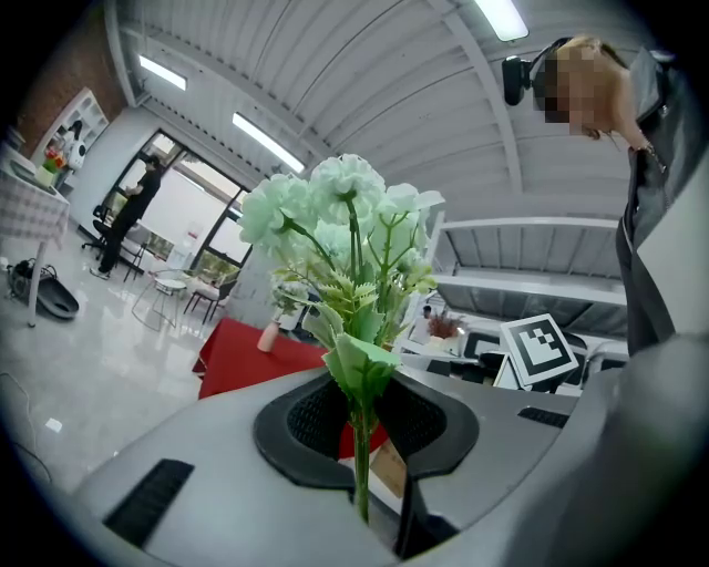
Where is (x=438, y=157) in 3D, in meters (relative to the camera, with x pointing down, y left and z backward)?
(-1.389, -0.883, -1.507)

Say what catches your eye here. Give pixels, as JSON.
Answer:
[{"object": "thin stem", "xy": [360, 466]}]

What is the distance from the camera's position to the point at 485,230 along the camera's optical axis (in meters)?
0.958

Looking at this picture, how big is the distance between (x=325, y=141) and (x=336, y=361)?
2.627 metres

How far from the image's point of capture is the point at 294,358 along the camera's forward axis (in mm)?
657

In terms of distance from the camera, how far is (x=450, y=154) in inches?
55.14

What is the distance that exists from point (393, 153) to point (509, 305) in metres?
1.960

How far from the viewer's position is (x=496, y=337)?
0.719 meters

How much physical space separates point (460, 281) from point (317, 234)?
98.5 cm

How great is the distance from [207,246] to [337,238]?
13.003 feet

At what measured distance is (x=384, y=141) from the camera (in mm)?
1574

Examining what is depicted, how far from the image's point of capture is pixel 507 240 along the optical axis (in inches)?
36.24

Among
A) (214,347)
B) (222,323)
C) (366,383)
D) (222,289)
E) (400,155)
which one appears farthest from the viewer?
(222,289)

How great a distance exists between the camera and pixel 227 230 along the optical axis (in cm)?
286.0

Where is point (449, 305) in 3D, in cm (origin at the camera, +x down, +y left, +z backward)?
(19.4, -77.0, -131.9)

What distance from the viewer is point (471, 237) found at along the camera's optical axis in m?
1.077

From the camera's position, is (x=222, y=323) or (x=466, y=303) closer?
(x=222, y=323)

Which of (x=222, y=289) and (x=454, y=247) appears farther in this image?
(x=222, y=289)
